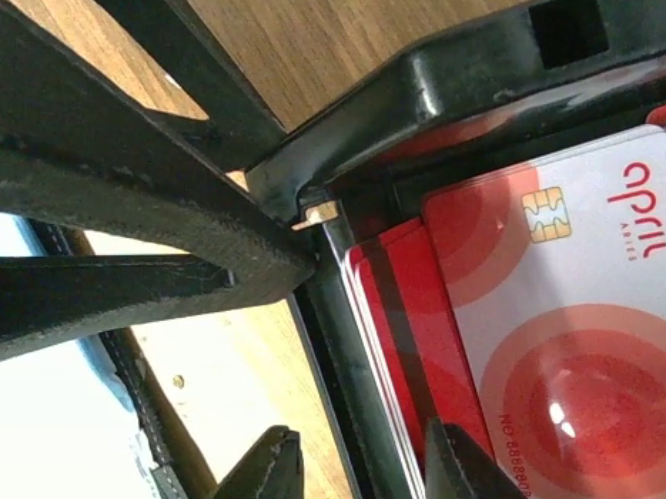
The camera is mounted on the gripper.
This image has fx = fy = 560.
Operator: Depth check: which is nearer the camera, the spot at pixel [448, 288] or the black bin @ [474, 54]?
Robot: The black bin @ [474, 54]
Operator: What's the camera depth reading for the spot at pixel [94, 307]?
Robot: ~91 millimetres
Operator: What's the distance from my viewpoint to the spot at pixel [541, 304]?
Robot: ~115 millimetres
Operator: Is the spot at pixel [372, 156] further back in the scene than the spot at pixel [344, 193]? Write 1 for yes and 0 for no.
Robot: 0
